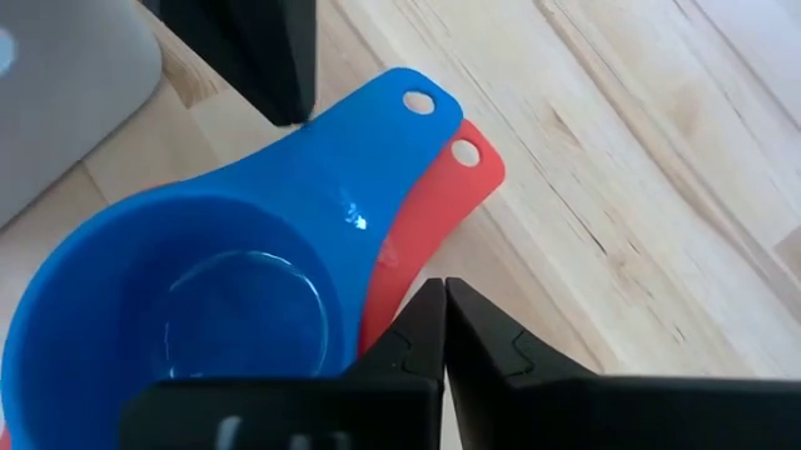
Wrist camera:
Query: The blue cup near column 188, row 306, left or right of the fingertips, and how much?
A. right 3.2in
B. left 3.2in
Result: B
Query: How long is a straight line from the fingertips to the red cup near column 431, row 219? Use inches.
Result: 0.9in
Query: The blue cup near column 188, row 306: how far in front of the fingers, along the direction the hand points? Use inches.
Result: 0.7in
